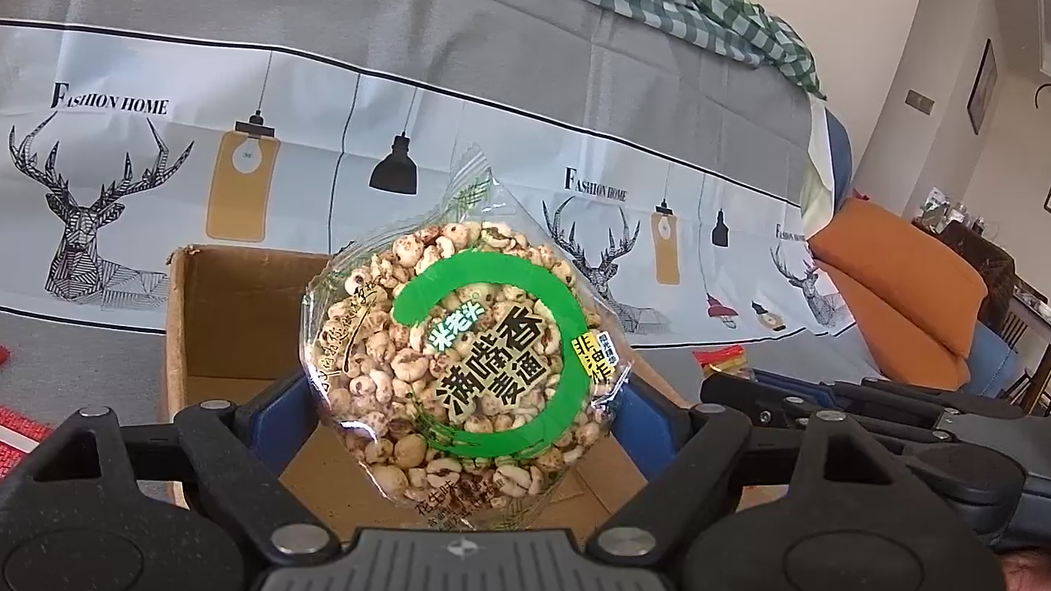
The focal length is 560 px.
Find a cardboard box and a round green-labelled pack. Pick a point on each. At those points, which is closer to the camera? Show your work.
Cardboard box: at (234, 299), depth ≈ 31.6 cm
Round green-labelled pack: at (463, 360), depth ≈ 12.5 cm
Compare the depths: 12.5 < 31.6
Closer: round green-labelled pack
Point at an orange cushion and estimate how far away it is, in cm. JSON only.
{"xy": [893, 259], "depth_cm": 97.8}
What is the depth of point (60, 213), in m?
0.413
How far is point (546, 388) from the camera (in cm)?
12.7
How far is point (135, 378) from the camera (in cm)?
33.8
